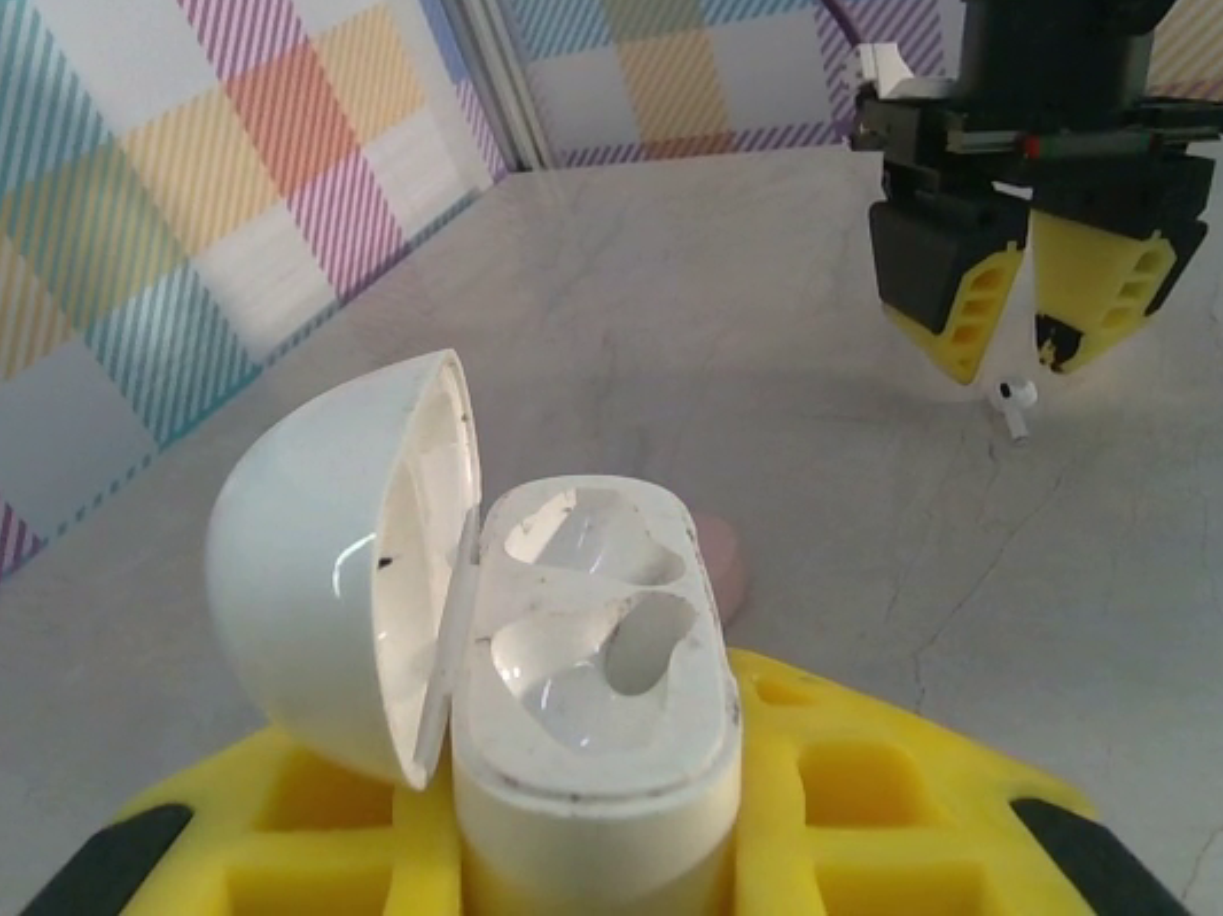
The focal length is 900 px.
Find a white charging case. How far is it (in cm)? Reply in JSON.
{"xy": [554, 630], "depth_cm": 7.0}
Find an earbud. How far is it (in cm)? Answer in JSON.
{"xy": [1013, 393], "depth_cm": 34.2}
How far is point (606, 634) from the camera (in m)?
0.072
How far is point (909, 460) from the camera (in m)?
0.342
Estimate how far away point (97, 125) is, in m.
0.547
